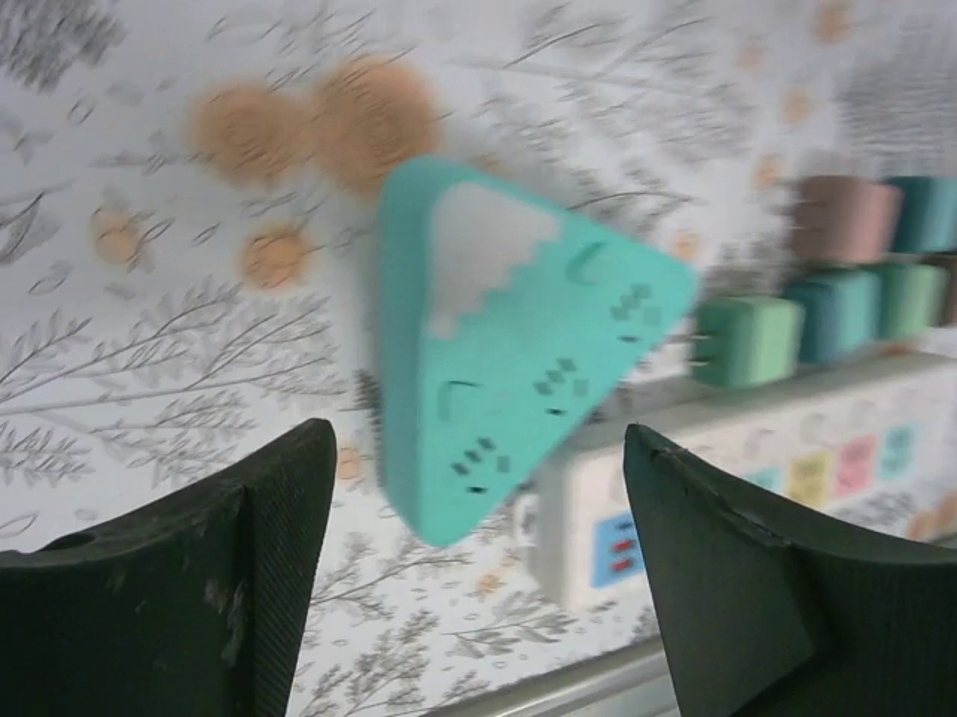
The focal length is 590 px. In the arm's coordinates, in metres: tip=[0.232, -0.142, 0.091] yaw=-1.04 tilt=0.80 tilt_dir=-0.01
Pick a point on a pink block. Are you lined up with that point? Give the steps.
Pink block: pixel (845, 215)
Going straight down, the gripper lands at: (411, 391)
Gap right in the picture ≈ 0.229 m
Gap up in the picture ≈ 0.059 m
Picture right, in the arm's axes = (cos(yaw), sin(yaw)) = (cos(-1.04), sin(-1.04)) = (0.506, -0.862)
Picture up, in the arm's axes = (-sin(yaw), cos(yaw)) = (0.862, 0.506)
Move = gap right * picture right + gap up * picture up = 0.229 * (0.506, -0.862) + 0.059 * (0.862, 0.506) = (0.167, -0.168) m
New position = tip + move = (0.232, -0.142) + (0.167, -0.168) = (0.399, -0.310) m
Distance to move = sqrt(0.167^2 + (-0.168)^2) = 0.237 m
Lined up (within 0.02 m)? 0.237 >= 0.02, so no
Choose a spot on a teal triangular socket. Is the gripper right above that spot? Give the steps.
Teal triangular socket: pixel (519, 306)
Going straight down, the gripper lands at: (411, 391)
Gap right in the picture ≈ 0.037 m
Gap up in the picture ≈ 0.026 m
Picture right, in the arm's axes = (cos(yaw), sin(yaw)) = (cos(-1.04), sin(-1.04)) = (0.506, -0.862)
Picture up, in the arm's axes = (-sin(yaw), cos(yaw)) = (0.862, 0.506)
Move = gap right * picture right + gap up * picture up = 0.037 * (0.506, -0.862) + 0.026 * (0.862, 0.506) = (0.041, -0.019) m
New position = tip + move = (0.232, -0.142) + (0.041, -0.019) = (0.273, -0.161) m
Distance to move = sqrt(0.041^2 + (-0.019)^2) = 0.045 m
Lined up (within 0.02 m)? 0.045 >= 0.02, so no
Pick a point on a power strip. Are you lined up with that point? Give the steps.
Power strip: pixel (823, 439)
Going straight down, the gripper lands at: (411, 391)
Gap right in the picture ≈ 0.236 m
Gap up in the picture ≈ -0.057 m
Picture right, in the arm's axes = (cos(yaw), sin(yaw)) = (cos(-1.04), sin(-1.04)) = (0.506, -0.862)
Picture up, in the arm's axes = (-sin(yaw), cos(yaw)) = (0.862, 0.506)
Move = gap right * picture right + gap up * picture up = 0.236 * (0.506, -0.862) + (-0.057) * (0.862, 0.506) = (0.070, -0.232) m
New position = tip + move = (0.232, -0.142) + (0.070, -0.232) = (0.302, -0.374) m
Distance to move = sqrt(0.070^2 + (-0.232)^2) = 0.242 m
Lined up (within 0.02 m)? 0.242 >= 0.02, so no
